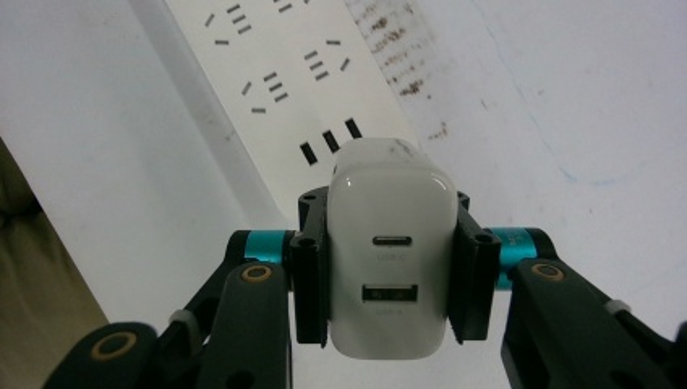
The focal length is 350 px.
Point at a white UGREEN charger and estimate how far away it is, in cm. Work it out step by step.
Position in the image: (392, 198)
Endpoints: (331, 248), (451, 248)
Size in the image = 451 − 331 = 120 px
Actual size ≈ 2.9 cm
Distance from the camera = focal length × actual size ÷ size in the image = 350 × 2.9 ÷ 120 = 8.5 cm
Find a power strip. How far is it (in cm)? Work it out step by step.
Position in the image: (282, 54)
Endpoints: (225, 112), (362, 37)
Size in the image = √((362 − 225)² + (112 − 37)²) = 156 px
Actual size ≈ 8.5 cm
Distance from the camera = focal length × actual size ÷ size in the image = 350 × 8.5 ÷ 156 = 19.1 cm
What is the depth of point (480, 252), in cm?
7.7
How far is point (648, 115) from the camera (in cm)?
23.0
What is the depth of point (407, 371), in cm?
22.7
